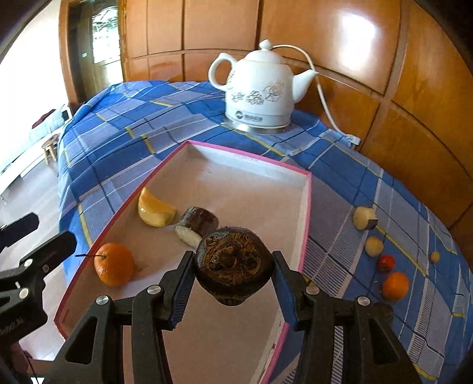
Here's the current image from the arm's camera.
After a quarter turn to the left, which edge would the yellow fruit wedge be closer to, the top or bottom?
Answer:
Bottom.
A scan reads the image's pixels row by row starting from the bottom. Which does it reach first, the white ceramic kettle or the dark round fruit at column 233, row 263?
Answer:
The dark round fruit.
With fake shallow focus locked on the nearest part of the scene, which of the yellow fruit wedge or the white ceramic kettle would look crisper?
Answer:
The yellow fruit wedge.
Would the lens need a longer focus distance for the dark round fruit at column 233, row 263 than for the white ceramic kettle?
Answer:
No.
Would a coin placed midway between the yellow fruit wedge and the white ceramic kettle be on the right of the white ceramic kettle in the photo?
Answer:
No.
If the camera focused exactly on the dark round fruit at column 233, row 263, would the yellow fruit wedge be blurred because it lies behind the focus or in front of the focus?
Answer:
Behind the focus.
